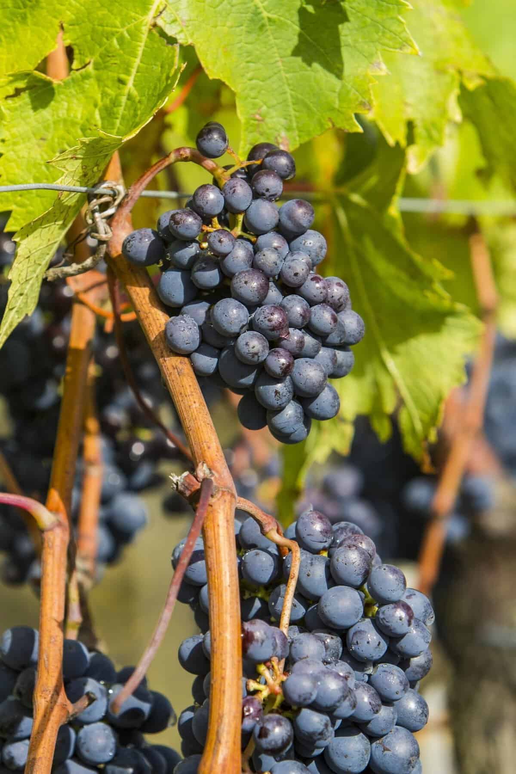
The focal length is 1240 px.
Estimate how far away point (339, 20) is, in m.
0.507
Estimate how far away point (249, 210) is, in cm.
45.3
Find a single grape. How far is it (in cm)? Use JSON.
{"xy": [257, 641], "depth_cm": 41.3}
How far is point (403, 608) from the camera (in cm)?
44.7
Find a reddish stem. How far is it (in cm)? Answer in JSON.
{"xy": [170, 594], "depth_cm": 39.9}
